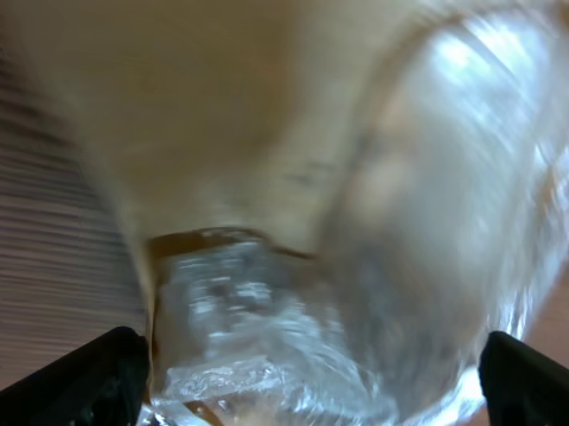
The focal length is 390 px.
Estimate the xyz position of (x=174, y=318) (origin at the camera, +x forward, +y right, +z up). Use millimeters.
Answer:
(123, -34, -34)

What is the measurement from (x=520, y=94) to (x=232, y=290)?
0.316 feet

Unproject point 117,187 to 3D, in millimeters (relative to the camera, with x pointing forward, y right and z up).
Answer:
(105, -44, 7)

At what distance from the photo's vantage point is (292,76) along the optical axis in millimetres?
90

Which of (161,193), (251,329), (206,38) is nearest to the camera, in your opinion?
(206,38)

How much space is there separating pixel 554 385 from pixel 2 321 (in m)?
0.157

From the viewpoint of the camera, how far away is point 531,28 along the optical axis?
83 mm

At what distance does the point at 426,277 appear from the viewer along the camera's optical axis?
124 millimetres

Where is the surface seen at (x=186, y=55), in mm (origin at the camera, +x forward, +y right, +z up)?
(87, -22, 35)

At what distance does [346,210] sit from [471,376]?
0.099 metres

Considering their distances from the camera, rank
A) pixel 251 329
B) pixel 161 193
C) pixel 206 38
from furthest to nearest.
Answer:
pixel 251 329 → pixel 161 193 → pixel 206 38

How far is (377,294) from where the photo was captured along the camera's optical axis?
4.93 inches

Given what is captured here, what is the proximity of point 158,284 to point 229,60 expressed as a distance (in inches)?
2.75

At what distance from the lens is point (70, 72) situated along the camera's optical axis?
8.8 cm

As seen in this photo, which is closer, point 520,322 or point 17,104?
point 17,104

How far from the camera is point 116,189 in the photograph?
0.106 metres

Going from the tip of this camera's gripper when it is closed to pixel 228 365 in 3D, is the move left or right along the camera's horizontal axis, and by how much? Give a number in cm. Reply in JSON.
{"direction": "left", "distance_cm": 2.4}

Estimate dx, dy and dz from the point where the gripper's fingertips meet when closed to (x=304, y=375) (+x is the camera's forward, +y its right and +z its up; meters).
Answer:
(0.044, 0.003, -0.025)

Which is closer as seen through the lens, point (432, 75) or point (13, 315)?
point (432, 75)

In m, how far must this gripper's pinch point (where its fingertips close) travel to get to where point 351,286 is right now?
0.034

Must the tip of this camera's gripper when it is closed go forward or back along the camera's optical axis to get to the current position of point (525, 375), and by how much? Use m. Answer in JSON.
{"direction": "back", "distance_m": 0.021}

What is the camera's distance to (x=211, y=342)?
12.8 centimetres

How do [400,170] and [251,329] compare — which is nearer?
[400,170]

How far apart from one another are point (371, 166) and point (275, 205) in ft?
0.094

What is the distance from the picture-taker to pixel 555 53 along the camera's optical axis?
3.39 inches

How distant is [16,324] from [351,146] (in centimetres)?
12.5

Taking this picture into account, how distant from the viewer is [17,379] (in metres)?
0.150
